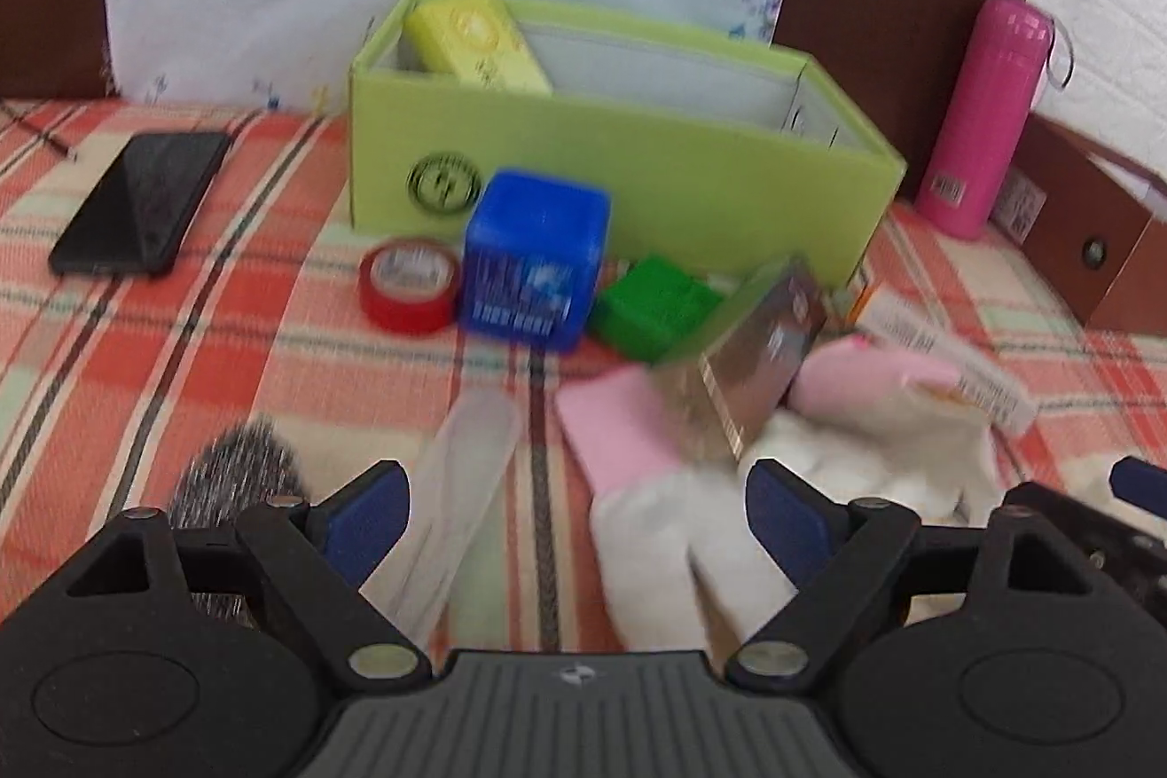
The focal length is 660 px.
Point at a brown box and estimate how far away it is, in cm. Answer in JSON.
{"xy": [1105, 231], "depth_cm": 38.3}
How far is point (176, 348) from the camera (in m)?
0.243
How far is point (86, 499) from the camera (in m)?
0.182
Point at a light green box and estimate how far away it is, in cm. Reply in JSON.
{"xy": [730, 158], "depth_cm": 30.2}
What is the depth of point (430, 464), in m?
0.232
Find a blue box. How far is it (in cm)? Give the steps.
Location: (533, 258)
Edges: (511, 340), (550, 178)
Apparent size = sqrt((550 - 511)^2 + (340 - 178)^2) = 167 px
True size ≈ 7.1 cm
Distance = focal length * true size / apparent size = 660 * 7.1 / 167 = 28.1 cm
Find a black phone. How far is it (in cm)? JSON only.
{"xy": [129, 226], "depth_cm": 28.1}
